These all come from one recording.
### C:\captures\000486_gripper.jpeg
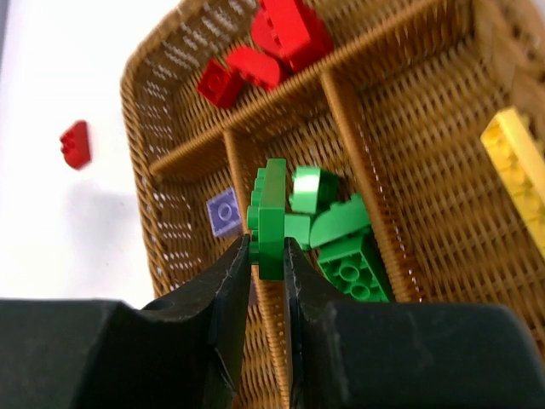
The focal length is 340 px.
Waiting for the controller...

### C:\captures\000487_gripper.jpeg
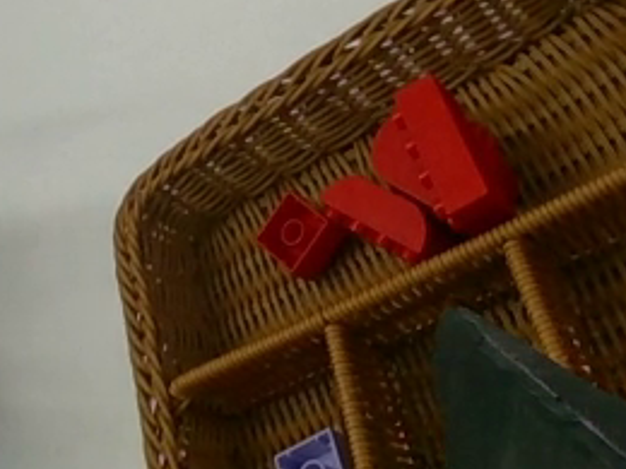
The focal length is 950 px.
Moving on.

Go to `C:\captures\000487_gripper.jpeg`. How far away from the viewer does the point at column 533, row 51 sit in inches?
approx. 17.8 in
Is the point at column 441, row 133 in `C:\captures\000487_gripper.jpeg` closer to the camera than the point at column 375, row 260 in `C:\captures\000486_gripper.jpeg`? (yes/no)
no
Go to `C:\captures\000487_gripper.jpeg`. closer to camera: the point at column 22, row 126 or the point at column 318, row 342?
the point at column 318, row 342
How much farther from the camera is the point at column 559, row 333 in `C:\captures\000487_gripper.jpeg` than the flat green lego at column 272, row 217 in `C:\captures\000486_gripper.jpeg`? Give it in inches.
9.1 in
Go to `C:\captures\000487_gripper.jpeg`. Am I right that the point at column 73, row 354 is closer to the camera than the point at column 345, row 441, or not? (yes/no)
no
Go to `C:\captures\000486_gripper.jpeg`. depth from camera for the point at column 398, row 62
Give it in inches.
approx. 8.8 in
